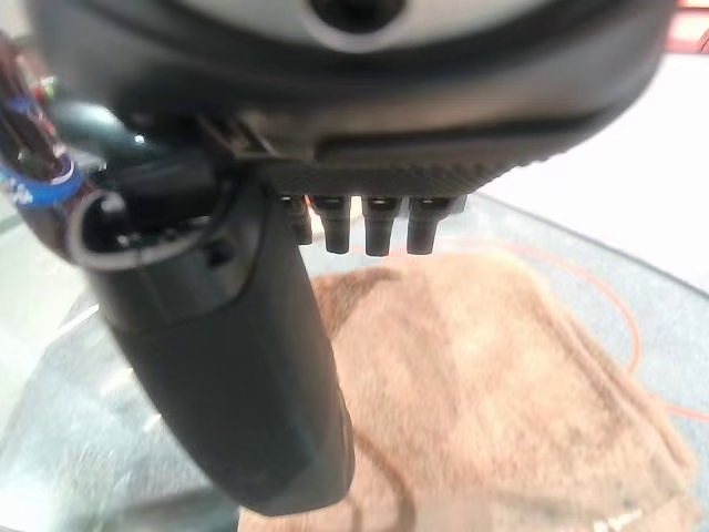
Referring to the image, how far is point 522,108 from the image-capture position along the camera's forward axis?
1.88 inches

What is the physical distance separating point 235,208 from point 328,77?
23 millimetres

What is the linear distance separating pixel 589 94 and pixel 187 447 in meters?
0.088

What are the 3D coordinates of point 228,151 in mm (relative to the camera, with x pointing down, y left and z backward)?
(-20, 20, -53)

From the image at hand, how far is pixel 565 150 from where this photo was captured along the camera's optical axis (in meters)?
0.055

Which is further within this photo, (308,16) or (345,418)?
(345,418)

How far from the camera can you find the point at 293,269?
2.42 inches

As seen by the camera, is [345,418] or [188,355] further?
[345,418]

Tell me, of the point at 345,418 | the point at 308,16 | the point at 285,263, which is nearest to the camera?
the point at 308,16

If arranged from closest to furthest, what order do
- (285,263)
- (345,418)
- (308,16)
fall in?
(308,16)
(285,263)
(345,418)

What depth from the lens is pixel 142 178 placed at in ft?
0.164

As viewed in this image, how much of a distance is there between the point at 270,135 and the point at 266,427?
50mm

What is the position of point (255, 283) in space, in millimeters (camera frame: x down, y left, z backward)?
(1, 16, -53)

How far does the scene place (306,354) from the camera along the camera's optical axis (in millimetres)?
64

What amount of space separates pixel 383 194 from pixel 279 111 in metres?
0.037

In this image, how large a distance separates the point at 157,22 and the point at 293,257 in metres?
0.037

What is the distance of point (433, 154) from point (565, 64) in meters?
0.020

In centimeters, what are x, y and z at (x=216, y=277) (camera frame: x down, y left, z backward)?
(0.0, 2.1, -4.9)

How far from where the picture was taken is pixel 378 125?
49 millimetres

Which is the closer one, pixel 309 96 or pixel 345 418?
pixel 309 96

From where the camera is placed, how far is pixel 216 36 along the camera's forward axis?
1.57 inches

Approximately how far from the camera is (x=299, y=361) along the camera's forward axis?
6.2 cm

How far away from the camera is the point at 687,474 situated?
0.466ft
